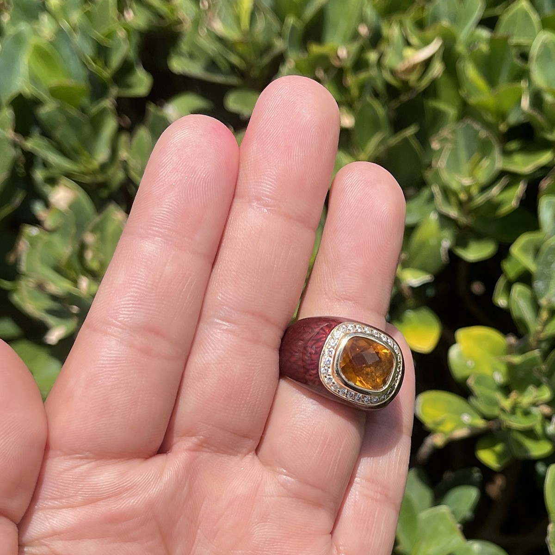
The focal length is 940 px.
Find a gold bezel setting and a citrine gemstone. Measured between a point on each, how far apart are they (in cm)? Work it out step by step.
Gold bezel setting: at (348, 387), depth: about 18.8 cm
Citrine gemstone: at (366, 363), depth: about 18.9 cm
Offset in the image plane: about 0.6 cm
Depth offset = 18.9 - 18.8 = 0.1 cm
Distance = sqrt(offset in the image plane^2 + depth offset^2) = sqrt(0.6^2 + 0.1^2) = 0.6 cm
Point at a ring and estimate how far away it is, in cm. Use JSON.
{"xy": [343, 361], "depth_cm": 18.9}
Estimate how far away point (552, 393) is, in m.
0.19
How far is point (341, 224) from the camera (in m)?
0.20
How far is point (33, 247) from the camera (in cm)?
19.4
